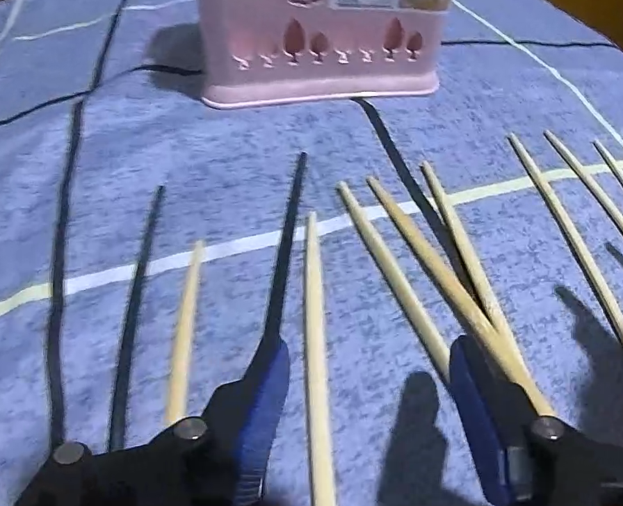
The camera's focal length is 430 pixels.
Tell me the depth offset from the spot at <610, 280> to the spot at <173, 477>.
roughly -0.094 m

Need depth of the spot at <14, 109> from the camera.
roughly 0.236 m

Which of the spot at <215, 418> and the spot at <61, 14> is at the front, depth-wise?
the spot at <215, 418>

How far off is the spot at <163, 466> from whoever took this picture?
roughly 0.069 m

